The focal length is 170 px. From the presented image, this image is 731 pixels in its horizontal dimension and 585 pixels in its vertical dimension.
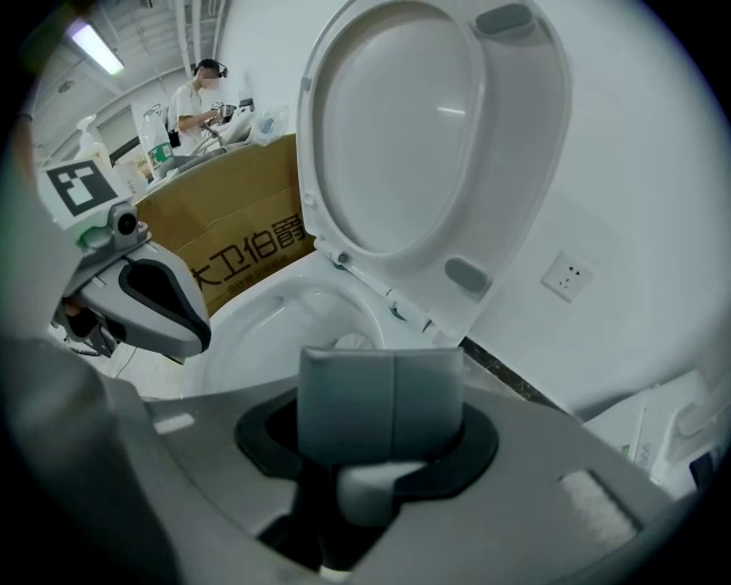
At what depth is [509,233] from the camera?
0.095 metres

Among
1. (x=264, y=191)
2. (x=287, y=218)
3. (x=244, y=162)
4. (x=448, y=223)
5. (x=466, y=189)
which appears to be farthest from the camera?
(x=287, y=218)

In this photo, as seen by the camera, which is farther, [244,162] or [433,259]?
[244,162]

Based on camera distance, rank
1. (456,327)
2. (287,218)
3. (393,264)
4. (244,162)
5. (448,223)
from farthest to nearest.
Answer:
(287,218) > (244,162) > (393,264) > (456,327) > (448,223)

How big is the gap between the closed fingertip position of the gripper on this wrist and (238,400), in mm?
72

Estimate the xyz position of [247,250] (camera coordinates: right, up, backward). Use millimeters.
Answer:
(-307, 96, -376)

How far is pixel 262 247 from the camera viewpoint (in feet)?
1.309

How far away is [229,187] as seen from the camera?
0.273 m

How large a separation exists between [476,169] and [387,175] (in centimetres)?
10.3

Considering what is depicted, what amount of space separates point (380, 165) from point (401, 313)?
0.626ft

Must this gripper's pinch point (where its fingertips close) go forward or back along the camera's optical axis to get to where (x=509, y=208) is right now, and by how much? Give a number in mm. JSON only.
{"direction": "back", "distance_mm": 18}

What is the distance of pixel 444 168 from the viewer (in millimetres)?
119

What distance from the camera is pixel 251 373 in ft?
1.070

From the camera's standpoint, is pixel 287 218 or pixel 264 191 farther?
pixel 287 218

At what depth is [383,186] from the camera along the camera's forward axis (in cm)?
18.2

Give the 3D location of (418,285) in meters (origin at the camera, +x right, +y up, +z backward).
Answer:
(0.058, 0.004, -0.196)

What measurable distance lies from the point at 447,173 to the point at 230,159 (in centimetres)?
40.0

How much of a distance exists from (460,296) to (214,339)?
423 mm

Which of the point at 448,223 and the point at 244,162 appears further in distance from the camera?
the point at 244,162

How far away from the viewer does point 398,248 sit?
0.200m

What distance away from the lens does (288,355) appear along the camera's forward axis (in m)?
0.393

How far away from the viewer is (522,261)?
0.974 ft

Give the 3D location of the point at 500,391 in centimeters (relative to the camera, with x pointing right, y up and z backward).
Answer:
(47.7, -37.2, -47.8)

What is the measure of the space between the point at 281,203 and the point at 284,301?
0.241 m

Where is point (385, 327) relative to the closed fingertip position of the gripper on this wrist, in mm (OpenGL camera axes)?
(32, -7, -153)

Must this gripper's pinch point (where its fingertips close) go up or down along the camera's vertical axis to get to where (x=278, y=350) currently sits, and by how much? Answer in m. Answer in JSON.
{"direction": "down", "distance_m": 0.097}

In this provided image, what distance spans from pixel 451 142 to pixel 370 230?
0.145m
